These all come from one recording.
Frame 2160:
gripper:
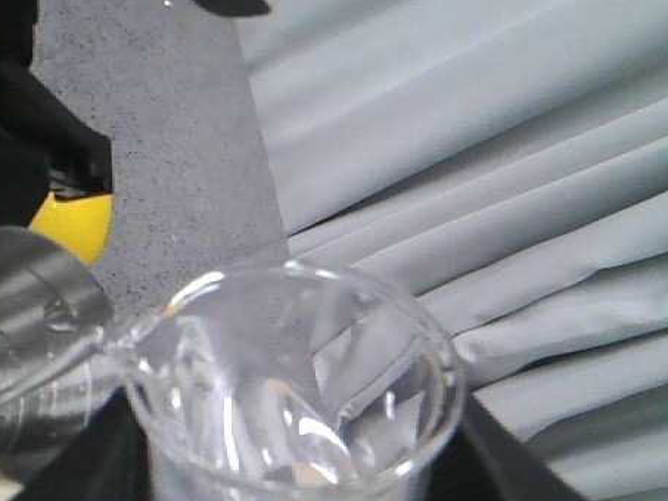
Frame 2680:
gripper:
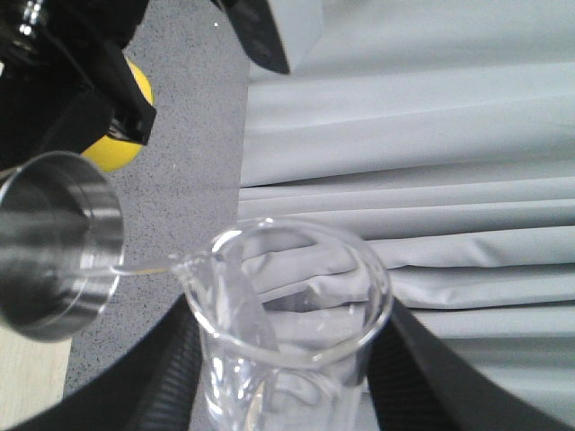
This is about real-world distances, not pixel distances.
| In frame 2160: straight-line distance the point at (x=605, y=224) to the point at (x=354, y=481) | 522 mm |
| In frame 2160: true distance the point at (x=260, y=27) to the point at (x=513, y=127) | 297 mm |
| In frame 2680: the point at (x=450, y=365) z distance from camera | 79 mm |
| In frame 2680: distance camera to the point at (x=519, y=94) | 664 mm |
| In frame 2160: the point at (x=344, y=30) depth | 756 mm |
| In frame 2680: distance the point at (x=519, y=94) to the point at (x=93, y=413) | 731 mm |
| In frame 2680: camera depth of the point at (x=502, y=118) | 614 mm |
